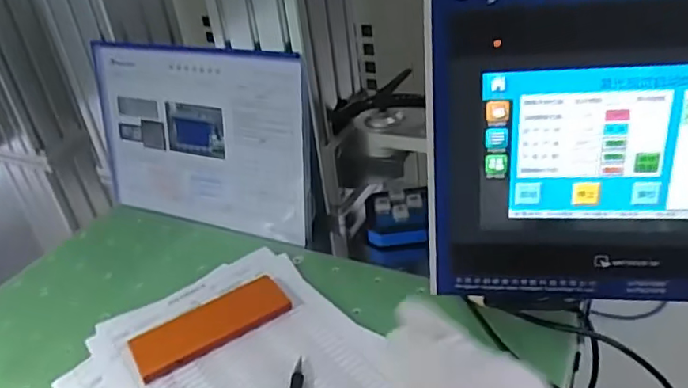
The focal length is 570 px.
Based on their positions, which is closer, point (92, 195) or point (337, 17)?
point (337, 17)

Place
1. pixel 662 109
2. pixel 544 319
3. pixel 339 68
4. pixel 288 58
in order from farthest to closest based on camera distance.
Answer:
pixel 339 68, pixel 288 58, pixel 544 319, pixel 662 109

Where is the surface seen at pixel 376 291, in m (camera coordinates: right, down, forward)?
(0.034, 0.101, 0.587)

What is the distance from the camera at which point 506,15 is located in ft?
1.262

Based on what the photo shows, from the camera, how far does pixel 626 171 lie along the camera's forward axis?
41.7cm

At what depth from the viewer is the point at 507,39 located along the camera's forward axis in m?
0.392

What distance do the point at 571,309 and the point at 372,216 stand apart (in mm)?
241

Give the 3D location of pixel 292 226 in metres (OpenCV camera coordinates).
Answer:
(-0.061, 0.039, 0.680)

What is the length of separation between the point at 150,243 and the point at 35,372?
0.644 feet

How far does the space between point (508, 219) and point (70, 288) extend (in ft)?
1.573

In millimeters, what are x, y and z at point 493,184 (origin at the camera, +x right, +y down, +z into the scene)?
(115, -8, 440)

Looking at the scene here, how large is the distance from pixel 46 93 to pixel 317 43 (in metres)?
0.543

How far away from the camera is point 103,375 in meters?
0.531

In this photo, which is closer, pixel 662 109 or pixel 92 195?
pixel 662 109

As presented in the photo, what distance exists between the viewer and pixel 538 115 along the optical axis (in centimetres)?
41.3

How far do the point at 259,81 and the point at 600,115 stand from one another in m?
0.351

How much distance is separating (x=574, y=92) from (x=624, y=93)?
3.3cm

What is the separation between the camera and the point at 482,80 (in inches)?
16.00

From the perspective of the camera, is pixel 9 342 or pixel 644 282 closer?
pixel 644 282

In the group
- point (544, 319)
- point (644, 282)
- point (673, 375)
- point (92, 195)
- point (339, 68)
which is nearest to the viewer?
point (644, 282)

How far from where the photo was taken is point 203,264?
660mm

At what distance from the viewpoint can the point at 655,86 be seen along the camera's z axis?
38.8cm

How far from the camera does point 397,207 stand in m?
0.652
